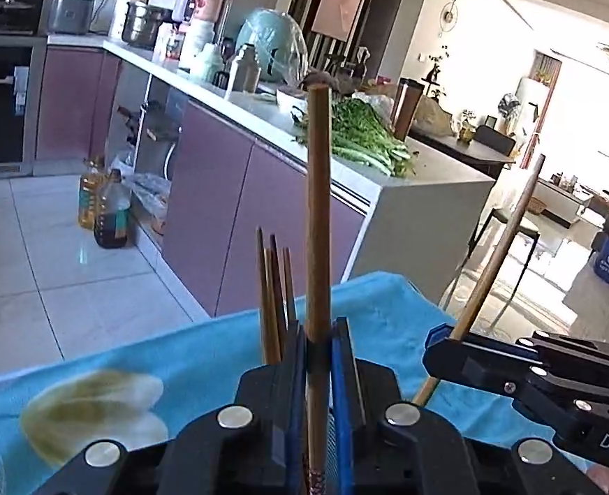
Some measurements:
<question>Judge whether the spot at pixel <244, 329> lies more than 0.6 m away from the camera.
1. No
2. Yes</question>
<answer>1. No</answer>
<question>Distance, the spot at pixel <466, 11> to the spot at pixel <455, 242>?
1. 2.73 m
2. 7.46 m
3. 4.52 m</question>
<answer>3. 4.52 m</answer>
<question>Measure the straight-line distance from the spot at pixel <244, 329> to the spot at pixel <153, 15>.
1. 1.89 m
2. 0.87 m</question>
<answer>1. 1.89 m</answer>
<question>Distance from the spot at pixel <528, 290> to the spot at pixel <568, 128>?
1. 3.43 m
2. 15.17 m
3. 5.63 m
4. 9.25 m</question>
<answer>1. 3.43 m</answer>
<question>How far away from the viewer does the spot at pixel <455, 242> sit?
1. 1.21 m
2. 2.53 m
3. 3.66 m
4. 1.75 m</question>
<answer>1. 1.21 m</answer>
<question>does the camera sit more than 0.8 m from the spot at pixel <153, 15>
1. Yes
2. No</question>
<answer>1. Yes</answer>
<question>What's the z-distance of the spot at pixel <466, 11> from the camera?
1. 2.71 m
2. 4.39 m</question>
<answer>2. 4.39 m</answer>
